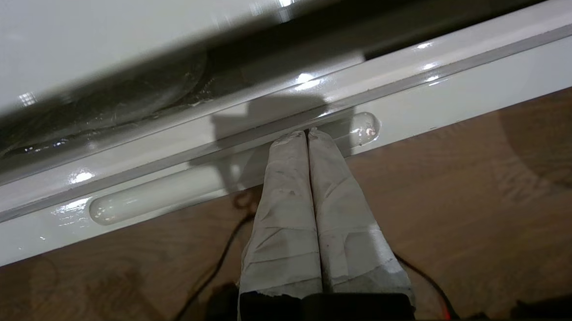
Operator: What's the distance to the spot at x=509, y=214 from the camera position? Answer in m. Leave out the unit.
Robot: 0.75
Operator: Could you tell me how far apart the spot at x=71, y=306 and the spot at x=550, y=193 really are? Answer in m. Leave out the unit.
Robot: 1.21
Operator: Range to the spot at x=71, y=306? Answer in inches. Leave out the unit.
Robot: 32
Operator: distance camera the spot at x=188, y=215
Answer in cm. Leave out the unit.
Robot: 75
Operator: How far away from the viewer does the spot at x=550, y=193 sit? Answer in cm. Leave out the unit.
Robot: 74
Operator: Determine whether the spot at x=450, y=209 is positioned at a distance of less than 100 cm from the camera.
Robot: yep
